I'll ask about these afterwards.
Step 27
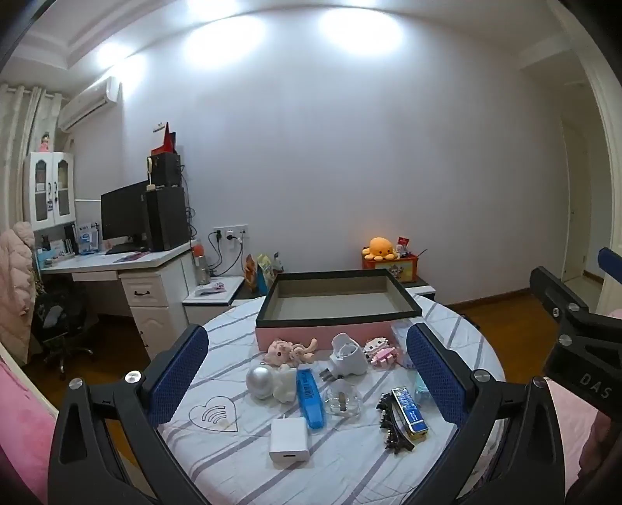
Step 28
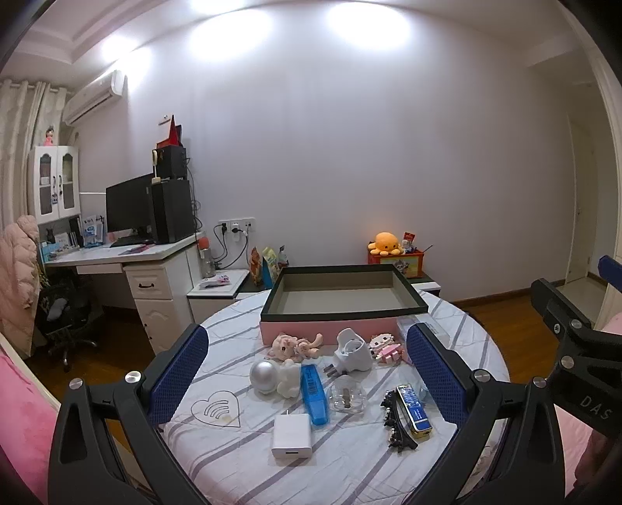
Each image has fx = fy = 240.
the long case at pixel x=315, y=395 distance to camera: 256 mm
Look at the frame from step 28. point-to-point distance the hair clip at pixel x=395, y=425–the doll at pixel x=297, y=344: 178 mm
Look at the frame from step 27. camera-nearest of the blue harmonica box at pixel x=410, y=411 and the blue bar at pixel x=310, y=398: The blue harmonica box
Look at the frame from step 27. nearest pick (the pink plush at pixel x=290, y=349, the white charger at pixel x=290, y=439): The white charger
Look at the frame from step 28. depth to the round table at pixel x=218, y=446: 185 mm
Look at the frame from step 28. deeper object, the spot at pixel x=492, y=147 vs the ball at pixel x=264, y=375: The spot at pixel x=492, y=147
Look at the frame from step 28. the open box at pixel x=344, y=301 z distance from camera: 516 mm
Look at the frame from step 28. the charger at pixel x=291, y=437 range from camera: 188 mm
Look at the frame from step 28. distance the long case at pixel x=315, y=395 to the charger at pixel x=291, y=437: 74 mm
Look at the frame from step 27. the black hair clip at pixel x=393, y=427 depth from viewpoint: 199 mm
